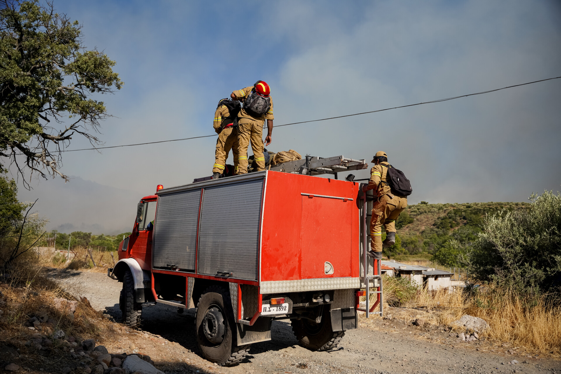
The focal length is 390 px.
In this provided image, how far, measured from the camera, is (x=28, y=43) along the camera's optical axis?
1178 centimetres

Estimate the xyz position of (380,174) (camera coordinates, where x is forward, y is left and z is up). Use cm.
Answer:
(659, -170, 21)

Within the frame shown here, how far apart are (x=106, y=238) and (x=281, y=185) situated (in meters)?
49.9

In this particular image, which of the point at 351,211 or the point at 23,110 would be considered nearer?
the point at 351,211

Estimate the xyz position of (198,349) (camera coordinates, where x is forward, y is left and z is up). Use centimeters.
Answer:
(689, 146, -287)

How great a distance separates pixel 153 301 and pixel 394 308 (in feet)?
20.4

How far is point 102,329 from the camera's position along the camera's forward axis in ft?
22.4

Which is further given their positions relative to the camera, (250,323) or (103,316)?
(103,316)

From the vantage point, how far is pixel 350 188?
6.39m

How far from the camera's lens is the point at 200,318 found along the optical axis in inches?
251

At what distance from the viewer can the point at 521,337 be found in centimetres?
754

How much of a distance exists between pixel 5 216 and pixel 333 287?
16399mm

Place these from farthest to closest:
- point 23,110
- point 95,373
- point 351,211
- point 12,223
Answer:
point 12,223, point 23,110, point 351,211, point 95,373

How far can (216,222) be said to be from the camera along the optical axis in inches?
249

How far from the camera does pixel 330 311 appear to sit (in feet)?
20.8

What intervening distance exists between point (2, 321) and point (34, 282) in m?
2.55

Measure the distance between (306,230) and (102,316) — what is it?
4871 millimetres

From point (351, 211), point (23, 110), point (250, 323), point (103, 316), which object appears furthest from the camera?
point (23, 110)

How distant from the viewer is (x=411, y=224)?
61.9 m

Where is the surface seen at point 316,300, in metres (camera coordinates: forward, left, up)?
(5.97, -0.55, -1.75)

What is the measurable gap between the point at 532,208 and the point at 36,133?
14.7 m

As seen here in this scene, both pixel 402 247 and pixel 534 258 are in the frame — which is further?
pixel 402 247

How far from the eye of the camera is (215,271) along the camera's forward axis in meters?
6.14
